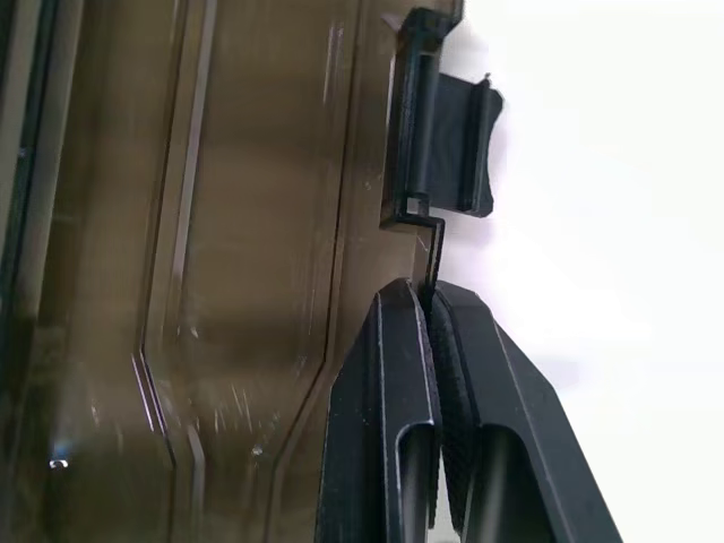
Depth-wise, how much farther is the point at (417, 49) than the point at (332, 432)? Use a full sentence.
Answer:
The difference in camera distance, the point at (417, 49) minus the point at (332, 432), is 40 mm.
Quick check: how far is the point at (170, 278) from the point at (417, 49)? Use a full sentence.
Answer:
The vector from the point at (170, 278) to the point at (417, 49) has a length of 78 mm.
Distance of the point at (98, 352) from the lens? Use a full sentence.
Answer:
The camera is separated from the point at (98, 352) by 98 mm.
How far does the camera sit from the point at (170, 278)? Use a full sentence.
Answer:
The point at (170, 278) has a depth from the camera of 103 mm.
